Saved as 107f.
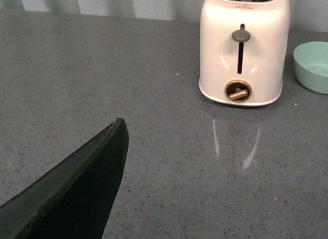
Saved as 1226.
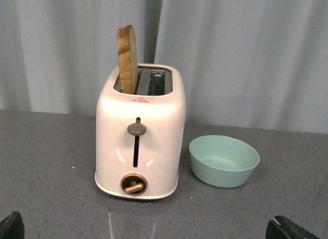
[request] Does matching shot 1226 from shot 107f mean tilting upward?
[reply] yes
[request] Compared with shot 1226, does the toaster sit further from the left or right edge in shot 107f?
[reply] left
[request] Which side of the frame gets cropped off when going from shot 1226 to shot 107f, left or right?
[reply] right
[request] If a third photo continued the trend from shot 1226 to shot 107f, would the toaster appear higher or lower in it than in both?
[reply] higher
